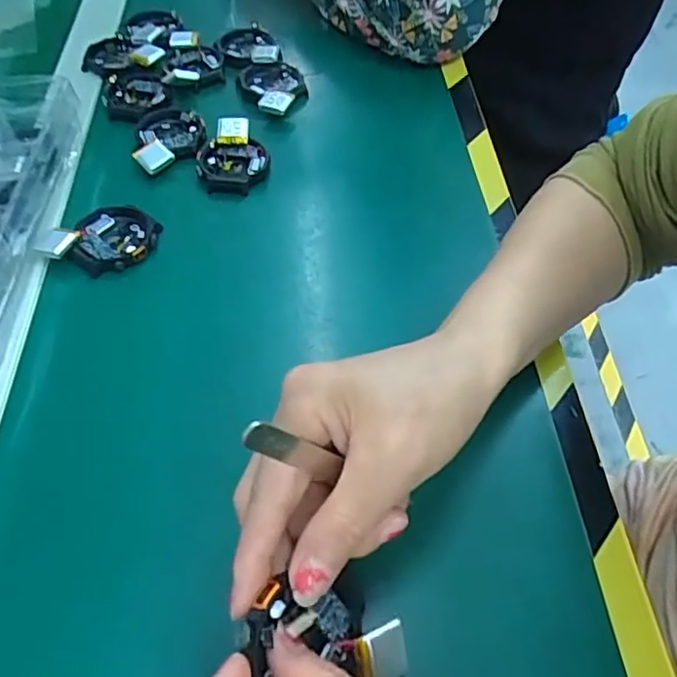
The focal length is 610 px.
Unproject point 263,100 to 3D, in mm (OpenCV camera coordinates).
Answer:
(-57, -180, 459)

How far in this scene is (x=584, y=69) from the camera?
2.043 ft

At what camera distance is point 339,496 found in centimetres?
20.6

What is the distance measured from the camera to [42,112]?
0.431 m

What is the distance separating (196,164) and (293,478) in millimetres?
289

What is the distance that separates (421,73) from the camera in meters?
0.506

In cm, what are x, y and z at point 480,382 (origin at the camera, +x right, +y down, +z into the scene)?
(5.4, 1.7, 23.2)

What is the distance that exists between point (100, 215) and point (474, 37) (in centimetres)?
33.2

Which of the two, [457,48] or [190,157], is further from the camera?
[457,48]

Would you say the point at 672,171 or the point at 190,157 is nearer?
the point at 672,171

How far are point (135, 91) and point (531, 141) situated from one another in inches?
16.45

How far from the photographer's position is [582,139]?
0.694m

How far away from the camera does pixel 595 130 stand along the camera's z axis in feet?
2.283

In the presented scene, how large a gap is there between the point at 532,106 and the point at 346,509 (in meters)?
0.555

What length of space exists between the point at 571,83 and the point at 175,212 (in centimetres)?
45.2

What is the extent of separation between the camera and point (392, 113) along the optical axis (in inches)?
18.47

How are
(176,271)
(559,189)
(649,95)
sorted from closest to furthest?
(559,189), (176,271), (649,95)

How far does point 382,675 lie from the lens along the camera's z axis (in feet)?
0.730

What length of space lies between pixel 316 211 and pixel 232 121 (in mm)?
96

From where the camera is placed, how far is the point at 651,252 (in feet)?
1.123

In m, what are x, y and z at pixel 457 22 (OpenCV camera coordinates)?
(0.093, -0.249, 0.477)

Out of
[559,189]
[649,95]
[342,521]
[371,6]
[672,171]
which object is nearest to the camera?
[342,521]

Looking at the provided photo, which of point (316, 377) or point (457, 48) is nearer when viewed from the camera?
point (316, 377)
